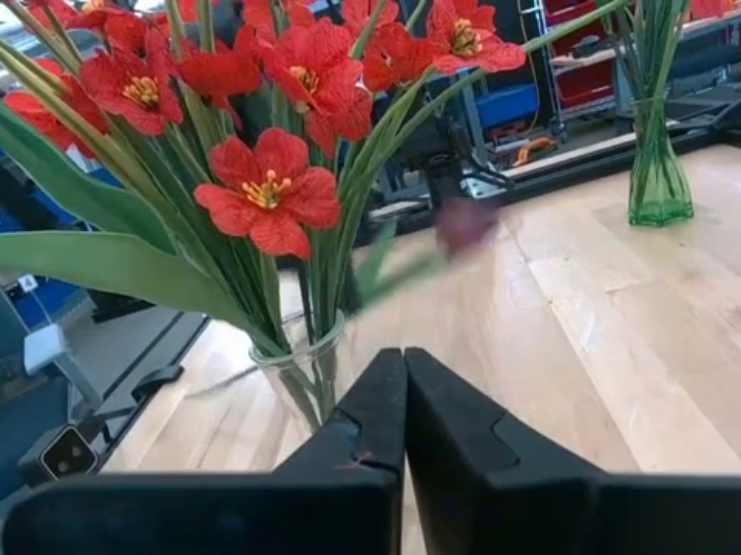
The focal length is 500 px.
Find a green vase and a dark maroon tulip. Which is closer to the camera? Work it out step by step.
Green vase: pixel (659, 199), depth: about 50.5 cm
Dark maroon tulip: pixel (468, 216), depth: about 73.3 cm
Depths: 50.5 < 73.3
Closer to the camera: green vase
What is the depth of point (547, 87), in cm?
347.7
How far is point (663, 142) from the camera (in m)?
0.49
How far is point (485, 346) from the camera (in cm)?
42.2
